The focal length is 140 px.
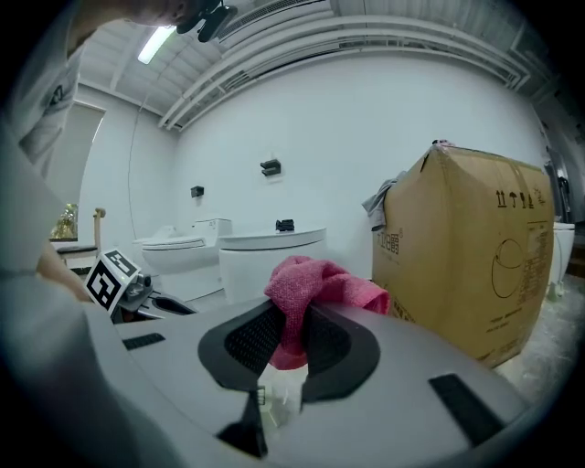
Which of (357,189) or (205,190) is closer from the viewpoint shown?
(357,189)

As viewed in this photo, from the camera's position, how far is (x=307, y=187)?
1.089 metres

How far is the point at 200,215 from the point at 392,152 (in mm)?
2121

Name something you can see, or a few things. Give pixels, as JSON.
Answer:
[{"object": "cloth", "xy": [316, 289]}]

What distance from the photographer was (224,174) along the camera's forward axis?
55.26 inches

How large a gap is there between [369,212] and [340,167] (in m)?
0.545

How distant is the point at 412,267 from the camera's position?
0.316 m

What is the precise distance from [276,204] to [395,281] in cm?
101.9

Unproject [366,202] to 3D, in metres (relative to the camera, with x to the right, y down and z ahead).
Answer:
(0.414, -0.165, 0.729)

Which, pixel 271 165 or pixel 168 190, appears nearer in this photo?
pixel 271 165

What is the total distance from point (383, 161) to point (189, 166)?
2.419 metres

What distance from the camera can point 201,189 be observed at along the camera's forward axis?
5.029 feet

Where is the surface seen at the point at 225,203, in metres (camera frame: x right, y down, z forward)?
(-0.760, -0.305, 1.405)

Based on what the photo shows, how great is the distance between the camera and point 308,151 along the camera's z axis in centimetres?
107.3

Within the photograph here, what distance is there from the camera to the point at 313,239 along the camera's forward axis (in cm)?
60.2

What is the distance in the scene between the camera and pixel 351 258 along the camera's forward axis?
38.98 inches

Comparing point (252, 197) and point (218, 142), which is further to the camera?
point (218, 142)

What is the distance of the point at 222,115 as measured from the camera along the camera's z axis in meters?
1.448
